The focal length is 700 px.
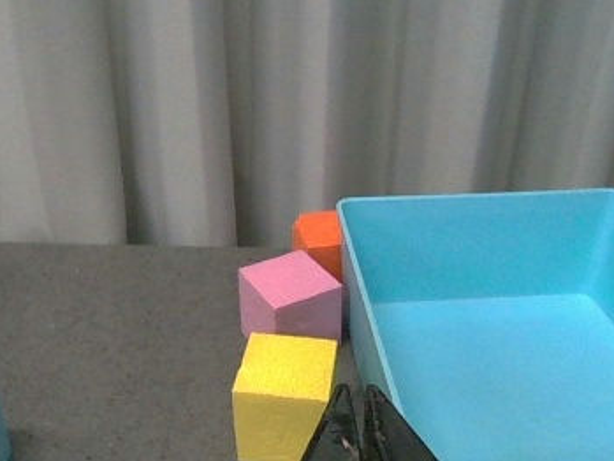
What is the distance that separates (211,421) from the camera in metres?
0.485

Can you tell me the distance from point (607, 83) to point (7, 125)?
0.547 meters

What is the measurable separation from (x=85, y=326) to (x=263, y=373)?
0.715 feet

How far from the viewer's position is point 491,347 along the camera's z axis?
0.563 m

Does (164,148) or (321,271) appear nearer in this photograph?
(321,271)

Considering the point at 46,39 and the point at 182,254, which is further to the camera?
the point at 182,254

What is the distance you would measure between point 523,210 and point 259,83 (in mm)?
268

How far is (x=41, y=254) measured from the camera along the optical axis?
0.684 metres

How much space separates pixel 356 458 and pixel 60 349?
0.520m

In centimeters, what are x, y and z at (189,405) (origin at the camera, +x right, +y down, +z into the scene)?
(-8.5, 12.6, 49.9)

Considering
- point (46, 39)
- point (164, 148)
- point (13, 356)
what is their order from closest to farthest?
point (13, 356) < point (46, 39) < point (164, 148)

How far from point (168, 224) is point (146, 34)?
19.3 cm

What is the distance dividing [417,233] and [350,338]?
0.352 ft

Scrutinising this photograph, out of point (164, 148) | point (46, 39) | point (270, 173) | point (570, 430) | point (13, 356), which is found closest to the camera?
point (570, 430)

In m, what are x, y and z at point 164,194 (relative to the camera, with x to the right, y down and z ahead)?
(-0.143, -0.036, 0.696)

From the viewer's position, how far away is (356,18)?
2.061ft

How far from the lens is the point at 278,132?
68.9cm

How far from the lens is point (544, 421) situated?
0.491 metres

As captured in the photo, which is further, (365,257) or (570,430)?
(365,257)

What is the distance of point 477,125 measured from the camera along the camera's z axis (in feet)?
2.125

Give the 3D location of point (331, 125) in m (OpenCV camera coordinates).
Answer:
(0.022, -0.097, 0.658)

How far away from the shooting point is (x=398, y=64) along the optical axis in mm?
675

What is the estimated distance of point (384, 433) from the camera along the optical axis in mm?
86
